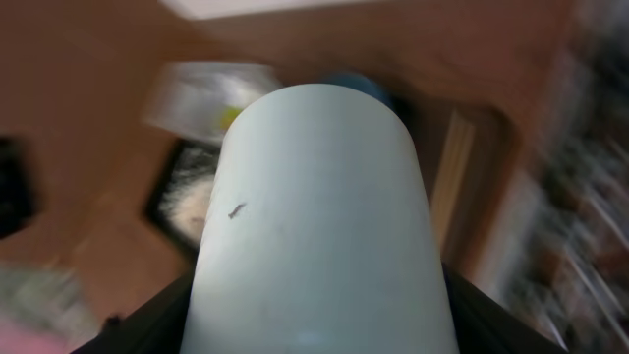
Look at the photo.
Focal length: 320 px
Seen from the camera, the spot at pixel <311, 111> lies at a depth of 8.6 cm.
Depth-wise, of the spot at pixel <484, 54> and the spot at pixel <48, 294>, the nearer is the spot at pixel <484, 54>.
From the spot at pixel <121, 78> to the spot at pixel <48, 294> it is 68.5 cm.
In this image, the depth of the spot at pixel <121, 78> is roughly 78.0 cm.
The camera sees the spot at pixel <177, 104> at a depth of 68.1 cm.
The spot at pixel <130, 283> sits 65.6 cm from the camera.
